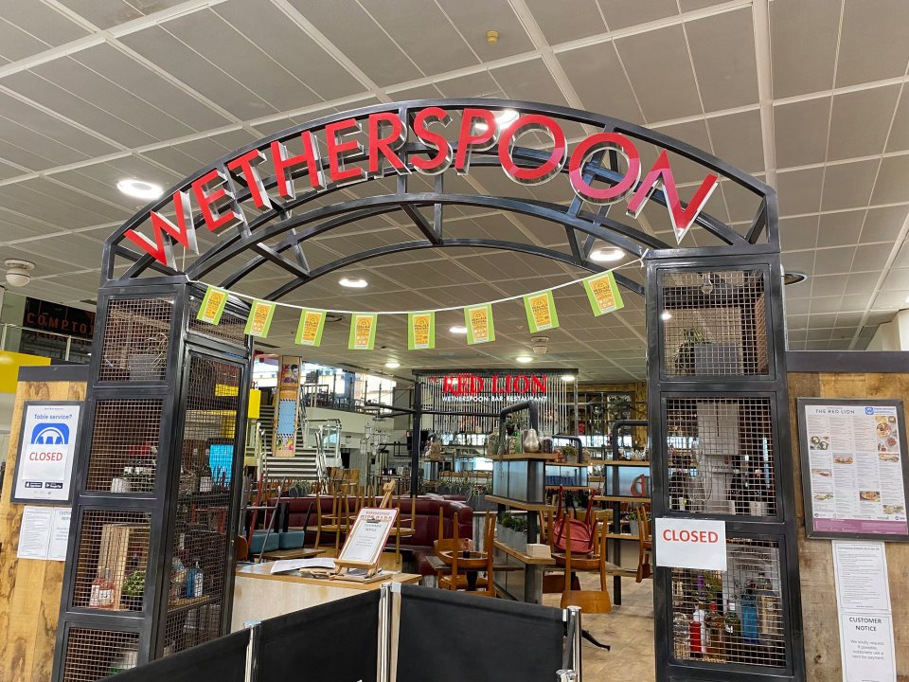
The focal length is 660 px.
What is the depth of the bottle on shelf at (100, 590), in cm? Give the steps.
Edge pixels: (105, 567), (101, 608)
Actual size ~ 21.8 cm
Apparent size = sqrt((105 - 101)**2 + (608 - 567)**2) = 41 px
Distance = focal length * actual size / apparent size = 660 * 21.8 / 41 = 350.9 cm
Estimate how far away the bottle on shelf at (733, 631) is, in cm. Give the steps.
Edge pixels: (732, 600), (733, 662)
Actual size ~ 25.1 cm
Apparent size = sqrt((733 - 732)**2 + (662 - 600)**2) = 62 px
Distance = focal length * actual size / apparent size = 660 * 25.1 / 62 = 267.2 cm
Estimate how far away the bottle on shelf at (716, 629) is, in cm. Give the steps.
Edge pixels: (715, 599), (717, 660)
Actual size ~ 24.8 cm
Apparent size = sqrt((717 - 715)**2 + (660 - 599)**2) = 61 px
Distance = focal length * actual size / apparent size = 660 * 24.8 / 61 = 268.3 cm
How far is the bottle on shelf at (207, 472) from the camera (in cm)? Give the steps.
Edge pixels: (206, 447), (206, 492)
Actual size ~ 27.1 cm
Apparent size = 492 - 447 = 45 px
Distance = focal length * actual size / apparent size = 660 * 27.1 / 45 = 397.5 cm
